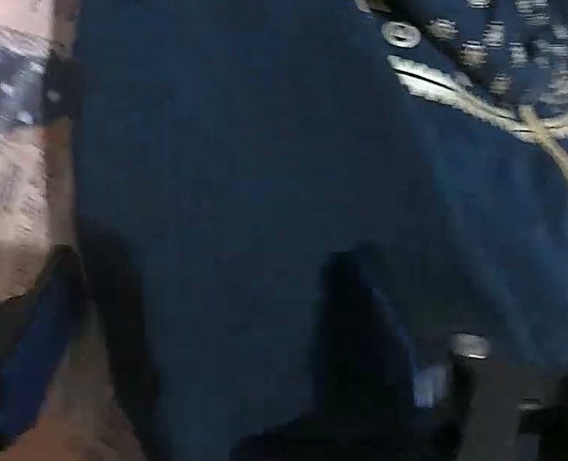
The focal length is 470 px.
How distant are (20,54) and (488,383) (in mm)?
155

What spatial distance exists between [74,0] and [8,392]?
12.8 cm

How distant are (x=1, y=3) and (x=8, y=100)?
37mm

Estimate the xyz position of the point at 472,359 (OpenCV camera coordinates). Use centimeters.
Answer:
(3.5, 2.5, 7.9)

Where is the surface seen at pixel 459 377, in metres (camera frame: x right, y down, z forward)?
(0.032, 0.028, 0.078)

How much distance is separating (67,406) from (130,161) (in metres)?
0.07

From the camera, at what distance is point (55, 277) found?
9.7cm

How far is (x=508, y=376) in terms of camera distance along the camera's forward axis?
0.07 meters

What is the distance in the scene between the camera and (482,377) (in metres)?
0.07

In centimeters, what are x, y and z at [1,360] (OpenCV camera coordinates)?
(-4.8, 2.6, 7.0)

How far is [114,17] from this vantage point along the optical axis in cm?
10.8

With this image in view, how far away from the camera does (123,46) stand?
0.11m

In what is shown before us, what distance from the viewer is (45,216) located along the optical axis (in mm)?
126

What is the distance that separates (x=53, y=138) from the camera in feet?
0.42

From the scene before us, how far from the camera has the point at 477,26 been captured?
169 millimetres

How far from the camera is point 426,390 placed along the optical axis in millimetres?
77
